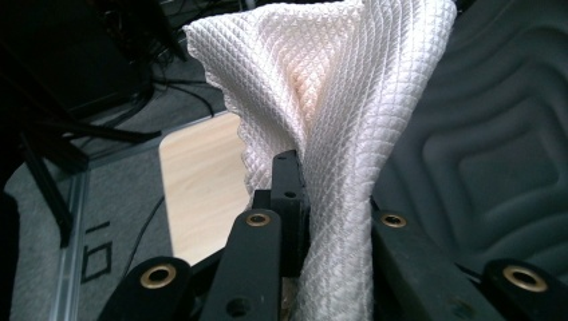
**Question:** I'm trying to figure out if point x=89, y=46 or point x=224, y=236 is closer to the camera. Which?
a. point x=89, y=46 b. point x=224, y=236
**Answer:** b. point x=224, y=236

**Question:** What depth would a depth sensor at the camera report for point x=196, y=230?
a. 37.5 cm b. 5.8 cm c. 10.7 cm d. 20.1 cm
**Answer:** a. 37.5 cm

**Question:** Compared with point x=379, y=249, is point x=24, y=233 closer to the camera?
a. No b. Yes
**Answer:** a. No

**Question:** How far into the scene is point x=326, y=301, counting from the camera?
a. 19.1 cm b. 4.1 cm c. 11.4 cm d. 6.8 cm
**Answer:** d. 6.8 cm

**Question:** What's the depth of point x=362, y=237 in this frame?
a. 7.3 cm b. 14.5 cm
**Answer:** a. 7.3 cm

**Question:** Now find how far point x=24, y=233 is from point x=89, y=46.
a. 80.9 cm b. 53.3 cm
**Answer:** a. 80.9 cm

